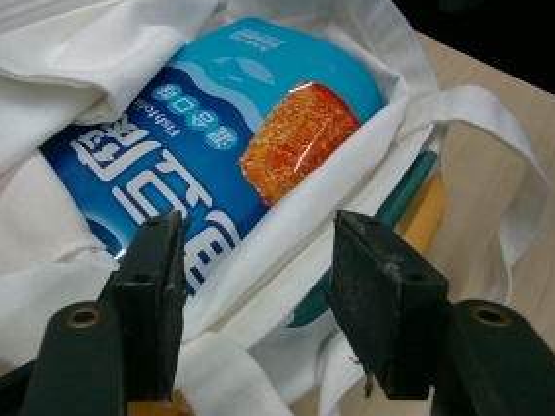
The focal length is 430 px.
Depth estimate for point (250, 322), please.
15cm.
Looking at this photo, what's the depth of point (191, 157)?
That's 21cm.
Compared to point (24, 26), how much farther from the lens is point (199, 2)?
6cm.
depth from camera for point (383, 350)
The camera is 8cm from point (383, 350).
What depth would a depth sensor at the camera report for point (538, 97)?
Approximately 49cm.
